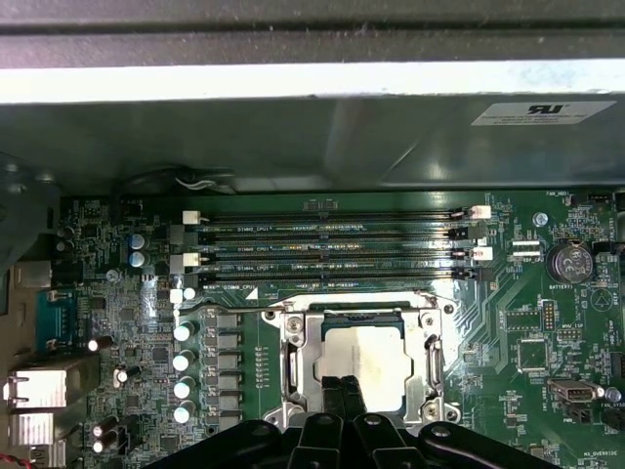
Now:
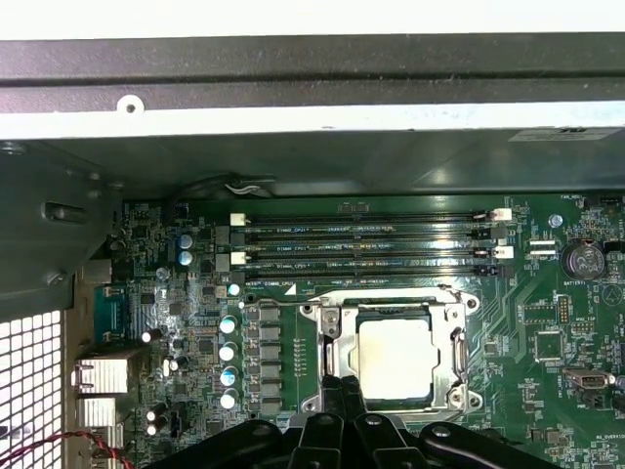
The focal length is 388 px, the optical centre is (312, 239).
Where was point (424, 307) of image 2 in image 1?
[396, 313]
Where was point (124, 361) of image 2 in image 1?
[64, 372]
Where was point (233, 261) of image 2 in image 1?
[186, 263]
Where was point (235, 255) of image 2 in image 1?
[188, 256]
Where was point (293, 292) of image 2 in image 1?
[255, 297]
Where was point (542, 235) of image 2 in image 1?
[526, 235]
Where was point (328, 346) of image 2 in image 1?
[292, 355]
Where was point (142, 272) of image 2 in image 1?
[91, 274]
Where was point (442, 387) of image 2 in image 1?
[416, 400]
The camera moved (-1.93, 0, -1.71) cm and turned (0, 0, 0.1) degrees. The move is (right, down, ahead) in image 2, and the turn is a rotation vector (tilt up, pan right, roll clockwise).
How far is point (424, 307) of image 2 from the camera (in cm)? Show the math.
Same point in image 1: (396, 313)
Lens distortion: small
Without the rotation = (396, 313) rotated by (0, 0, -0.1) degrees = (396, 313)
Disparity in x = 396 - 424 = -28 px
Pixels from centre = 396 - 312 = 84 px
Depth = (focal length * move right - pixels from centre * move ahead) / disparity = (388 * (-1.93) - 84 * (-1.71)) / (-28) = (-748.84 - (-143.64)) / (-28) = -605.2 / (-28) = 21.6 cm
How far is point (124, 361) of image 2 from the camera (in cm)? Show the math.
Same point in image 1: (64, 372)
Lens distortion: small
Without the rotation = (64, 372) rotated by (0, 0, -0.1) degrees = (64, 372)
Disparity in x = 64 - 124 = -60 px
Pixels from centre = 64 - 312 = -248 px
Depth = (focal length * move right - pixels from centre * move ahead) / disparity = (388 * (-1.93) - (-248) * (-1.71)) / (-60) = (-748.84 - 424.08) / (-60) = -1172.92 / (-60) = 19.5 cm
